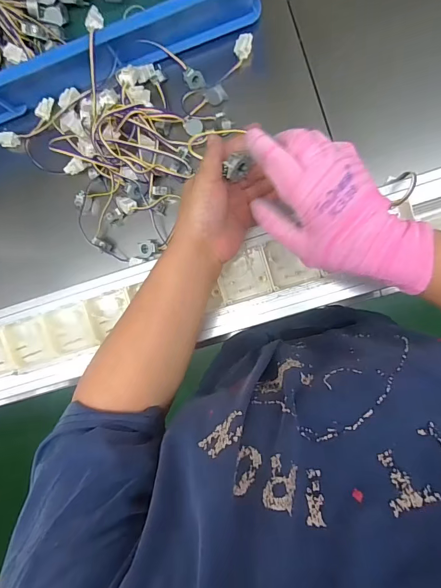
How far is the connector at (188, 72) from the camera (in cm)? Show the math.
Opposite edges: (150, 40), (202, 88)
Actual size ≈ 9.8 cm
Apparent size = √((202 - 150)² + (88 - 40)²) = 71 px
Focal length ≈ 370 px
Depth = focal length × actual size / apparent size = 370 × 9.8 / 71 = 51.1 cm
